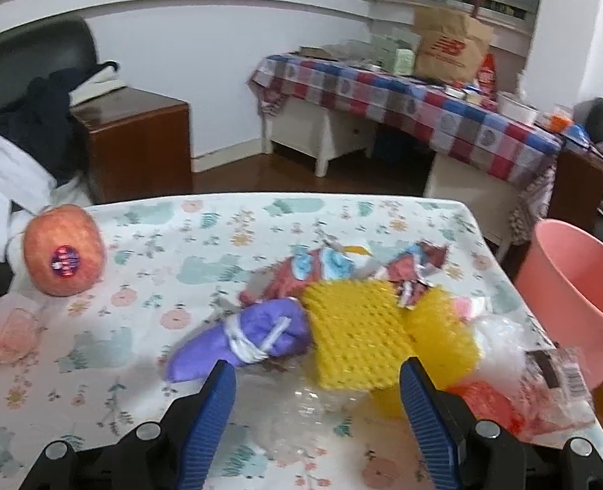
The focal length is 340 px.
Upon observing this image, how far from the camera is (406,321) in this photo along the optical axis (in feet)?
0.625

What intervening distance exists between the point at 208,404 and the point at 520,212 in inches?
43.98

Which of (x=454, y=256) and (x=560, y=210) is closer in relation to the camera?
(x=454, y=256)

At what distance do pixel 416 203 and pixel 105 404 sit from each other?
14.97 inches

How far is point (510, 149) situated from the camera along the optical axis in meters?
0.906

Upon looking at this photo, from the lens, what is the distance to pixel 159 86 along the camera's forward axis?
3.771 ft

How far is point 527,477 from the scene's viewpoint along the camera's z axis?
0.052 meters

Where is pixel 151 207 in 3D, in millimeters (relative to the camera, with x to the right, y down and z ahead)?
(-162, -43, 341)

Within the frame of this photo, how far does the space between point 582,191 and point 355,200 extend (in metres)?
0.856

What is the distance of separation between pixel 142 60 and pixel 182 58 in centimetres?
17.7

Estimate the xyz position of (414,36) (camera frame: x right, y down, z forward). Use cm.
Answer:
(47.7, -94.1, 123.1)

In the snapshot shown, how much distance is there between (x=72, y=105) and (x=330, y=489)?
0.801 m

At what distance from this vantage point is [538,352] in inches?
7.25

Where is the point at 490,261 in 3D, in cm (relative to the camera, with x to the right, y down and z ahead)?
(20.6, 1.4, 32.7)

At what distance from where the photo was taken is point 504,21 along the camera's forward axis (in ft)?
3.948

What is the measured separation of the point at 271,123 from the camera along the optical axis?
163.6 cm

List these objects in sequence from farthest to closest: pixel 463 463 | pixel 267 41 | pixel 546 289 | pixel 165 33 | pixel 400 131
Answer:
pixel 400 131 → pixel 267 41 → pixel 165 33 → pixel 546 289 → pixel 463 463

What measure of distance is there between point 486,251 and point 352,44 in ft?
4.545

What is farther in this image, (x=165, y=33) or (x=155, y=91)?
(x=155, y=91)

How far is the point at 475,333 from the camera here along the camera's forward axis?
187 mm

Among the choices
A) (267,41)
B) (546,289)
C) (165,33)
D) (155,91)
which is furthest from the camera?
(267,41)

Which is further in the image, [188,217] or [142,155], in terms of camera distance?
[142,155]

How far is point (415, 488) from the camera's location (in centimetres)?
15.3
